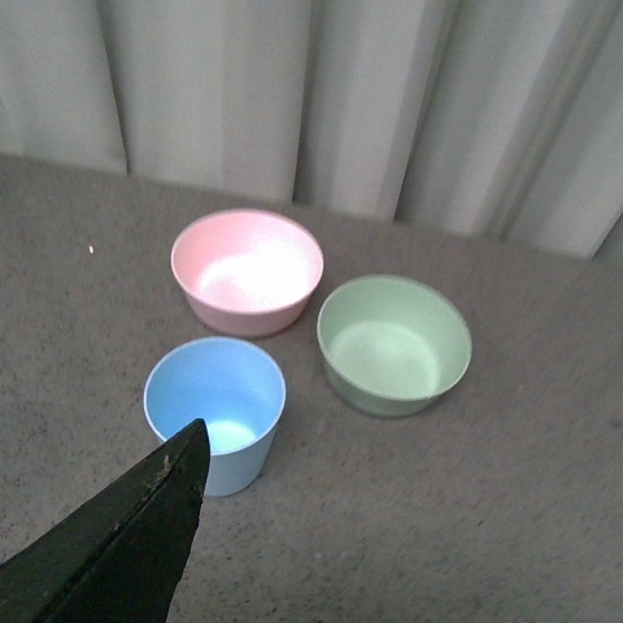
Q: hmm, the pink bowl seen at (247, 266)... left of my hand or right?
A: Looks like left.
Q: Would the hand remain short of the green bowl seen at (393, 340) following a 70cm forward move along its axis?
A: No.
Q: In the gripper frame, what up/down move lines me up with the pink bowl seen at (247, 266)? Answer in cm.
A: The TCP, moving up or down in the tool frame to center on the pink bowl seen at (247, 266), needs to go 12.3cm down.
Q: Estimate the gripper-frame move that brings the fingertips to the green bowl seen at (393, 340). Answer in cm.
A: Move 1.1cm to the right, 16.6cm down and 29.4cm forward.
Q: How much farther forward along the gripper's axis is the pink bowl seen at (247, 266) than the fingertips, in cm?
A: 34.8cm along the approach axis.
